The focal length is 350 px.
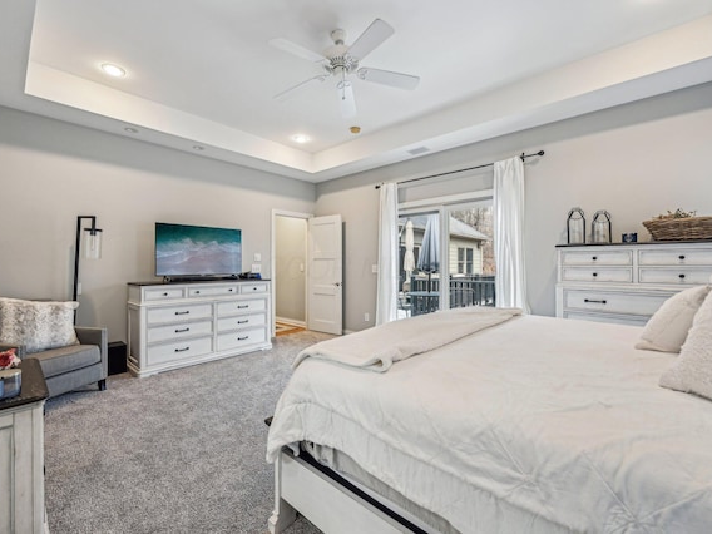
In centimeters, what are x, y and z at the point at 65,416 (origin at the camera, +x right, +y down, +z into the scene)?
(-226, 117, 260)

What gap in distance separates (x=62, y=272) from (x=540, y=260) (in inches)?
206

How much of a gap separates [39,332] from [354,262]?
3.99 meters

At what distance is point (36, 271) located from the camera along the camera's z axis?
3458 mm

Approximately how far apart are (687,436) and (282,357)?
401 cm

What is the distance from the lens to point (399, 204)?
5231 millimetres

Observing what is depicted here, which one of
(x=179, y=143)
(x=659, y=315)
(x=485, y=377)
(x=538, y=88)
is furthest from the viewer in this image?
(x=179, y=143)

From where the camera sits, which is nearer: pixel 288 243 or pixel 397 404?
pixel 397 404

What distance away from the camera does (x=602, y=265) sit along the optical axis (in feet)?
10.2

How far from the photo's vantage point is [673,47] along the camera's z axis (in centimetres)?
284

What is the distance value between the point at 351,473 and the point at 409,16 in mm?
2988

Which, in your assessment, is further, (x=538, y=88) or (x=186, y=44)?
(x=538, y=88)

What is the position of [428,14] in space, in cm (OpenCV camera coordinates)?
(53, -187, 259)

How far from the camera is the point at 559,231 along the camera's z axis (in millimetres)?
3832

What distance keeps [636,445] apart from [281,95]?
125 inches

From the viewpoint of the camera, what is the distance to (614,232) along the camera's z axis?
3522 mm

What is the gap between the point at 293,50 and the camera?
249 cm

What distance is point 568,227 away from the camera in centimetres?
369

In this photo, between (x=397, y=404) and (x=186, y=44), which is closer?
(x=397, y=404)

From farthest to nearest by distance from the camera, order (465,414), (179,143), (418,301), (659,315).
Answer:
(418,301)
(179,143)
(659,315)
(465,414)

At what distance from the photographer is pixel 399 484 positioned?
110cm

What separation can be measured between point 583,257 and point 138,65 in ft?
14.5

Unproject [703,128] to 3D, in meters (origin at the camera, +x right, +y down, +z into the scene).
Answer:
(3.02, -1.20, 3.14)
